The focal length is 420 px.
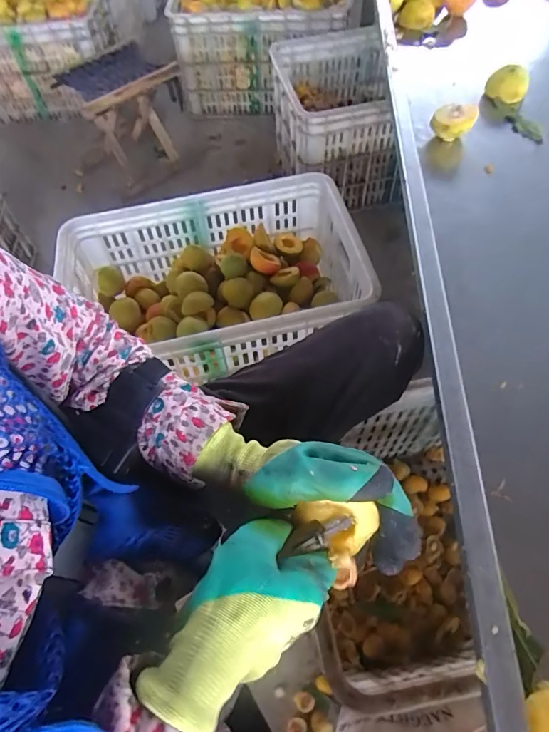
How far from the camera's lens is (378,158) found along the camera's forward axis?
1.105m

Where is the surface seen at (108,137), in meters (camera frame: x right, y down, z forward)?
(-0.479, -0.643, 1.267)

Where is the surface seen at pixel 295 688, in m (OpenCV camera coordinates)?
(0.033, 0.504, 0.607)

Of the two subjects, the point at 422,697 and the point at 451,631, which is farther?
the point at 451,631

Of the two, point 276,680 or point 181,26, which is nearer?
point 276,680

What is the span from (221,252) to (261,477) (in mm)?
707

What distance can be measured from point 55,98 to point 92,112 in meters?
0.495

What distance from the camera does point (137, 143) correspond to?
4.730ft

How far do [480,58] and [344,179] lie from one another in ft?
1.191

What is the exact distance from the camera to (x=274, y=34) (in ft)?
4.239

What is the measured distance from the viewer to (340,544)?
30.7cm

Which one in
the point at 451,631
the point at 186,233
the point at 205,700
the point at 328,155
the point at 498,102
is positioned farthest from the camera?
the point at 328,155

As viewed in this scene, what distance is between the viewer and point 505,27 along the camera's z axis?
38.68 inches

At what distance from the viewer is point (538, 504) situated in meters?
0.379

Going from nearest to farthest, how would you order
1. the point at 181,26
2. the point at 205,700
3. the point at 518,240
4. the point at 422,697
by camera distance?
1. the point at 205,700
2. the point at 422,697
3. the point at 518,240
4. the point at 181,26

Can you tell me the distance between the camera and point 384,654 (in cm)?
60.4

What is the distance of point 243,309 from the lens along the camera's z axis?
0.834 m

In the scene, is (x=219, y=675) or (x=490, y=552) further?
(x=490, y=552)

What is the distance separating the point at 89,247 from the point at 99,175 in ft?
3.030

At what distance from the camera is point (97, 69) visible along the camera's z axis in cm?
118.1

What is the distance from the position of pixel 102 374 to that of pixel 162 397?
51mm

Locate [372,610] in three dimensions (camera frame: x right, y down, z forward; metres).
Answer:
(0.155, 0.388, 0.634)

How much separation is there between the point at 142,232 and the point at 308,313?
42.1cm
